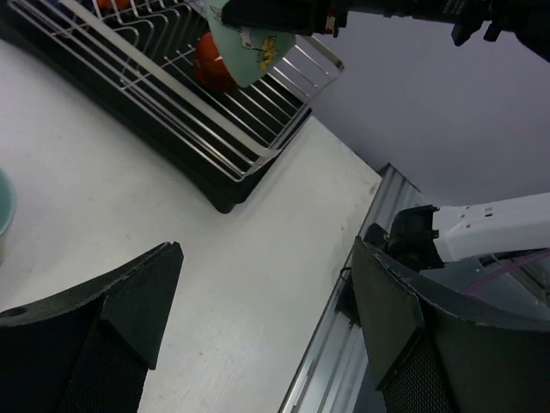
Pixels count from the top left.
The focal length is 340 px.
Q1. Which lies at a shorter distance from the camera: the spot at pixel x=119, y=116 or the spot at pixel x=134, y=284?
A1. spot at pixel x=134, y=284

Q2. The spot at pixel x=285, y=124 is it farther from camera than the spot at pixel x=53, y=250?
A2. Yep

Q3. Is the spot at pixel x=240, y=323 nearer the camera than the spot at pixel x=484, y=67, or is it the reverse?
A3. spot at pixel x=240, y=323

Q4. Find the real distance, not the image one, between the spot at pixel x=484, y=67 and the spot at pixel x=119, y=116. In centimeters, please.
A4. 59.2

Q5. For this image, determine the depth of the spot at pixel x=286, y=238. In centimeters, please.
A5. 52.0

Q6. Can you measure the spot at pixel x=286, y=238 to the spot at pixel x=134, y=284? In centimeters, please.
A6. 42.9

